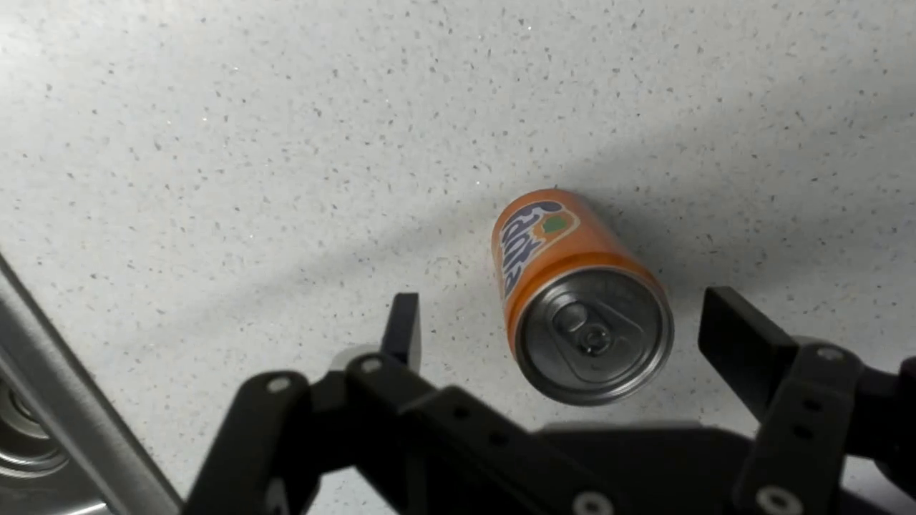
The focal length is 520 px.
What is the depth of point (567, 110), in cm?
25.2
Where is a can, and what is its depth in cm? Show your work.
Position in the image: (590, 324)
Edge pixels: (512, 353), (626, 250)
Size in pixels = √((626 − 512)² + (353 − 250)²) = 154 px
Real size ≈ 5.3 cm
Distance from the camera = focal length × real size ÷ size in pixels = 520 × 5.3 ÷ 154 = 17.9 cm
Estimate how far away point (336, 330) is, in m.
0.291
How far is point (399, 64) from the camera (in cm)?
24.3
